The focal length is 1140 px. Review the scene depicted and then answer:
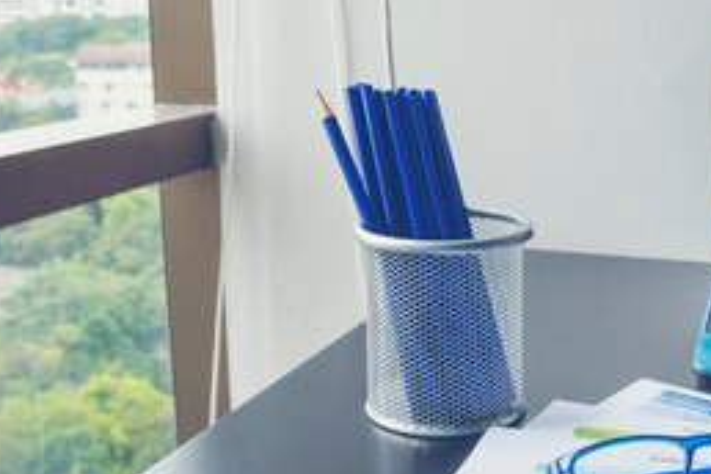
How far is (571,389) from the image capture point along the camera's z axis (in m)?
0.79

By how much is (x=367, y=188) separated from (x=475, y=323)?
0.37ft

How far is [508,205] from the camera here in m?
1.21

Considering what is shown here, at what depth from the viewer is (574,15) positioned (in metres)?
1.14

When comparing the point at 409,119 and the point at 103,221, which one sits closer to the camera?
the point at 409,119

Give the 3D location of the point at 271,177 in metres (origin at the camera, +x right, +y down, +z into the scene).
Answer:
(-0.09, -0.07, 1.33)

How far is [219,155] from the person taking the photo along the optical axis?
1.35 m

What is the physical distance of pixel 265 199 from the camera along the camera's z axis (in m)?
1.34

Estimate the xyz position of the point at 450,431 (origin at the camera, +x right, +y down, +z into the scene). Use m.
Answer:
(0.06, 0.12, 0.73)

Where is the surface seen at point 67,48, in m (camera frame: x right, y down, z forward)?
(-0.31, -0.21, 1.32)

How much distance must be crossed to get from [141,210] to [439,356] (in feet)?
2.27

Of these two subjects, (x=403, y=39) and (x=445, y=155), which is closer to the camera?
(x=445, y=155)

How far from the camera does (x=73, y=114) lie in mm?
1328

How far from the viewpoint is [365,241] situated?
29.1 inches

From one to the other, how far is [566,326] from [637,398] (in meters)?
0.18

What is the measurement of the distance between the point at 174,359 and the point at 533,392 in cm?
67

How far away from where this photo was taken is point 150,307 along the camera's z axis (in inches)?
54.5

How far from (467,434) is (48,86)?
0.75 metres

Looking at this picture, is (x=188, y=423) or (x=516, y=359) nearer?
(x=516, y=359)

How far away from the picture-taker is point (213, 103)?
4.42 feet

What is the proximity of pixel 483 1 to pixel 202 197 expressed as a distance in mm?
408
